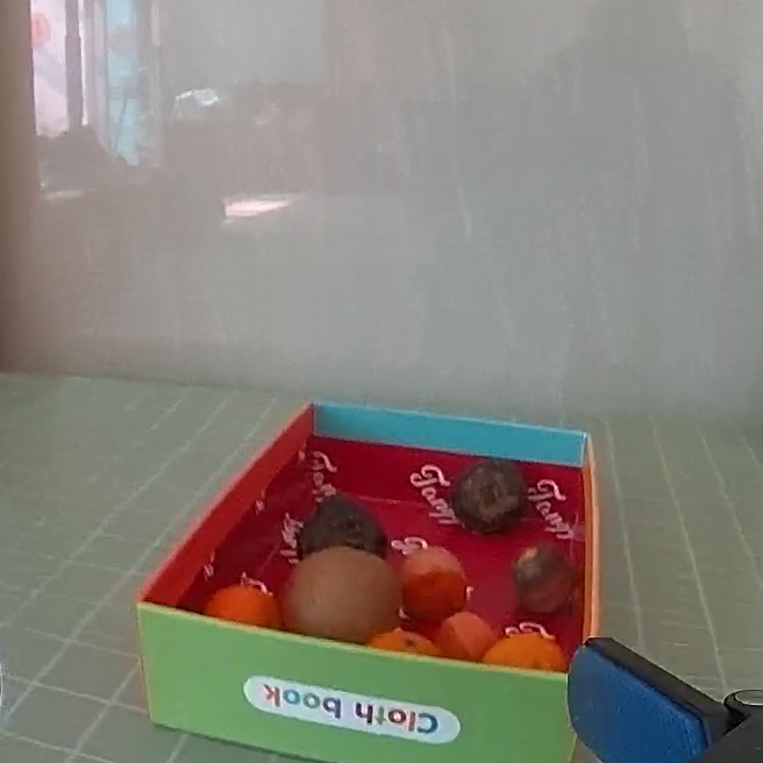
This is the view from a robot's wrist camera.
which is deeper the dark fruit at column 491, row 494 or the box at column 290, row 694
dark fruit

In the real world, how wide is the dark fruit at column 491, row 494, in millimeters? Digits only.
40

